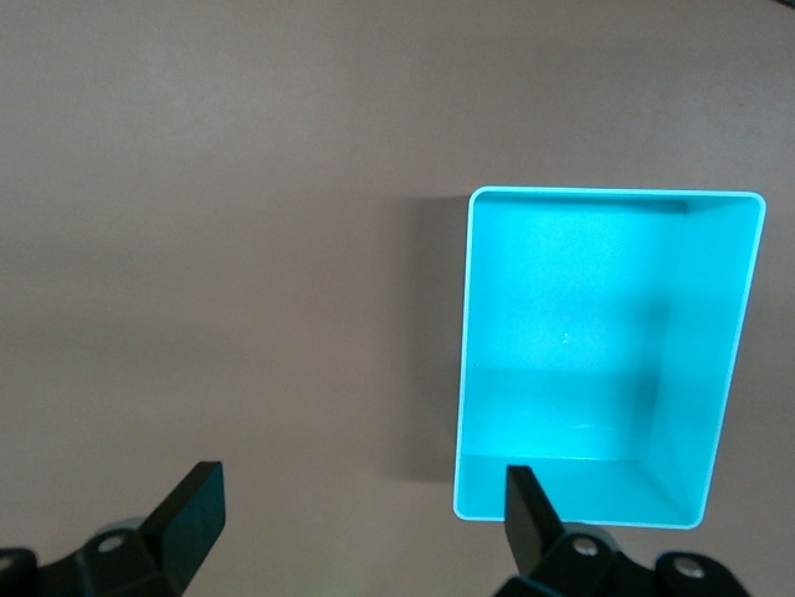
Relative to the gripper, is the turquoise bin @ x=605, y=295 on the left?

no

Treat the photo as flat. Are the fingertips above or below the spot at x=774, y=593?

above

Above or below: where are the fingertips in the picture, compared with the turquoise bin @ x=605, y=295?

below

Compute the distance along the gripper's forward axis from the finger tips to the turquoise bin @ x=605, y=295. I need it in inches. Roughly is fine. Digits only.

14

